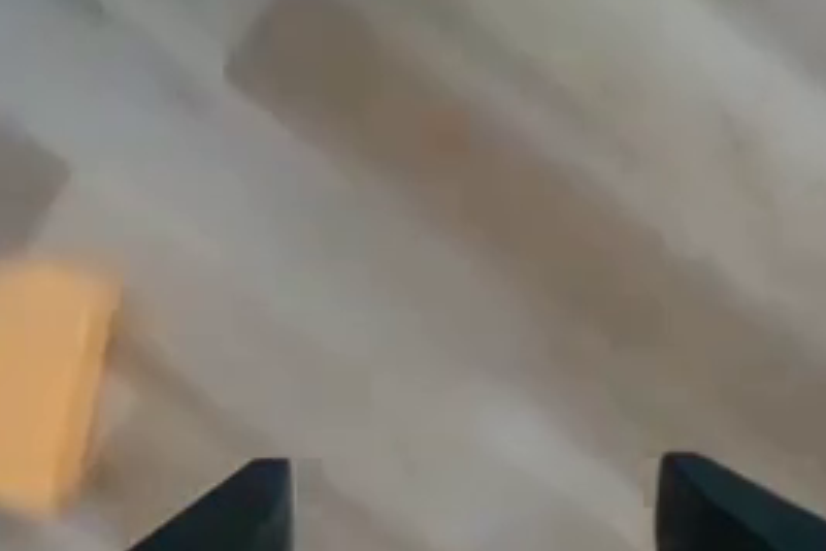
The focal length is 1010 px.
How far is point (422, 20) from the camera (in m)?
0.279
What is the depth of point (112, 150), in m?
0.283
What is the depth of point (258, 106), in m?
0.282
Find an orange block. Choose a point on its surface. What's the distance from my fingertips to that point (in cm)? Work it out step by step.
Where the fingertips would meet: at (487, 495), depth ~ 10.9 cm
Orange block: at (23, 410), depth ~ 26.3 cm
Ahead = object depth - fingertip depth = 26.3 - 10.9 = 15.4 cm
Right of the fingertips ~ -10.7 cm
Down from the fingertips ~ 0.4 cm
Total distance = sqrt(ahead**2 + right**2 + down**2) = sqrt(15.4**2 + (-10.7)**2 + 0.4**2) = 18.8 cm
